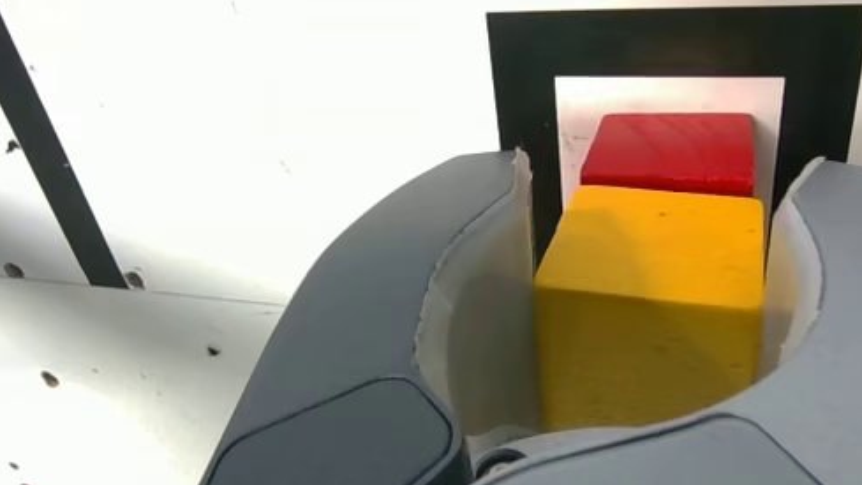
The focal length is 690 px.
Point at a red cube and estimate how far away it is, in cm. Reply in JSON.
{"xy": [702, 154], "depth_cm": 16.5}
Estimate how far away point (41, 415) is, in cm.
35.3
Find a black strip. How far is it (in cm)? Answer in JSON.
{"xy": [44, 157], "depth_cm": 25.8}
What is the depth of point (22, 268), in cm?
29.5
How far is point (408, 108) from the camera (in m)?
0.209
